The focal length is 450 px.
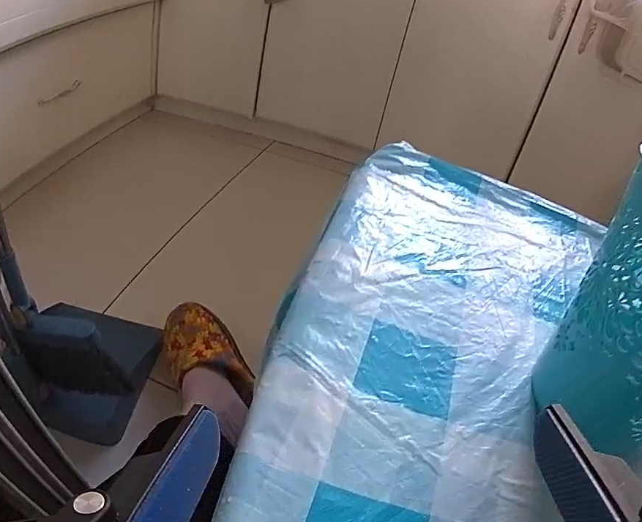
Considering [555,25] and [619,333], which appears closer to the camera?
[619,333]

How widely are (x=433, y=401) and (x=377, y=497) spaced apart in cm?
6.8

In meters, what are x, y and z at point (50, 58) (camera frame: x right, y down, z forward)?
(-0.648, -0.481, 0.845)

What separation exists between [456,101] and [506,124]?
13.9 centimetres

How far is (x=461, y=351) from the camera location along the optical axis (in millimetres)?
264

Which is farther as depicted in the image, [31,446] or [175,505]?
[31,446]

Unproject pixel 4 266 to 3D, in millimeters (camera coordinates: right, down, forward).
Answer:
(-352, 0, 408)

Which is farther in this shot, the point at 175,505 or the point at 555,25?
the point at 555,25

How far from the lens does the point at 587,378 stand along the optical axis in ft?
0.648

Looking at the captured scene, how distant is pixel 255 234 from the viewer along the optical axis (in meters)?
1.001

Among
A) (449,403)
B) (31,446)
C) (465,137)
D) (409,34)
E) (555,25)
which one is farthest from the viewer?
(465,137)

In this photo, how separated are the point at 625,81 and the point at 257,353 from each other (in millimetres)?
1024

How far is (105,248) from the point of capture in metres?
0.900

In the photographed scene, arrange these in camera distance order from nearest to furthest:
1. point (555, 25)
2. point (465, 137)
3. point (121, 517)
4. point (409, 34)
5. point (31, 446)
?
point (121, 517), point (31, 446), point (555, 25), point (409, 34), point (465, 137)

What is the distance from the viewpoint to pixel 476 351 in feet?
0.872

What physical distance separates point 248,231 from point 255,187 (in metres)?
0.176

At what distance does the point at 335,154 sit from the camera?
1.272 meters

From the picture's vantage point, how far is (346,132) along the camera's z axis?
1220mm

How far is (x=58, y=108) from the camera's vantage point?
3.142 feet

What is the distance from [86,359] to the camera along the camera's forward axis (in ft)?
1.509

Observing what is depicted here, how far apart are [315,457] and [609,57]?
1056 mm

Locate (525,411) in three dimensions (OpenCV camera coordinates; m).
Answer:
(0.120, 0.089, 0.236)

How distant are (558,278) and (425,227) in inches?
4.79
